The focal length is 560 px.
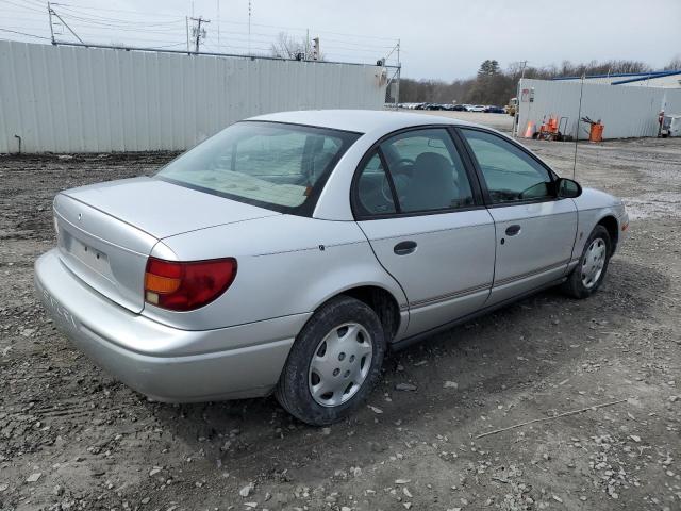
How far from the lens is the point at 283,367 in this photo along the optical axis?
8.86 feet

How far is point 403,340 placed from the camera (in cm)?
337

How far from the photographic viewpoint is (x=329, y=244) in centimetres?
272

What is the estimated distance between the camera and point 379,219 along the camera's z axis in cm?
302

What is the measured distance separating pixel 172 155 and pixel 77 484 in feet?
38.1

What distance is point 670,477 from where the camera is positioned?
2713 millimetres

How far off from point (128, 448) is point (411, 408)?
1.52 meters

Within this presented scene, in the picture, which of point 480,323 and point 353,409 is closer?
point 353,409

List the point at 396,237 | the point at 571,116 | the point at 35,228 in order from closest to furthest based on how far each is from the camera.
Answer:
the point at 396,237, the point at 35,228, the point at 571,116

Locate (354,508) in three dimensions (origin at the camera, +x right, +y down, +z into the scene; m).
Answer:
(0.06, 1.09, 2.43)

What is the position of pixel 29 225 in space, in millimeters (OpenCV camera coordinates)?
(-3609, -352, 6516)

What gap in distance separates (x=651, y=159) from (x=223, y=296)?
66.9ft

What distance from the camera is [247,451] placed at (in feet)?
9.08

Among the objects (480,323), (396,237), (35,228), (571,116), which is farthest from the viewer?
(571,116)

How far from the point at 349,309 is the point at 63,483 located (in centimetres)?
151

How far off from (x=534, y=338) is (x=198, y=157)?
109 inches

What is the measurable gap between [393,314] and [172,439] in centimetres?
134

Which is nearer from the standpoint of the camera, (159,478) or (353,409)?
(159,478)

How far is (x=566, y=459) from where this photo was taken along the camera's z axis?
2.83 m

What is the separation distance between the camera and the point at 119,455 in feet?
8.84

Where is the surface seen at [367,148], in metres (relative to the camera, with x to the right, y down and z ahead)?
(0.15, -0.59, 3.09)

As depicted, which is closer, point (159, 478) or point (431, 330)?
point (159, 478)

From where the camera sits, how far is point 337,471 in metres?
2.66
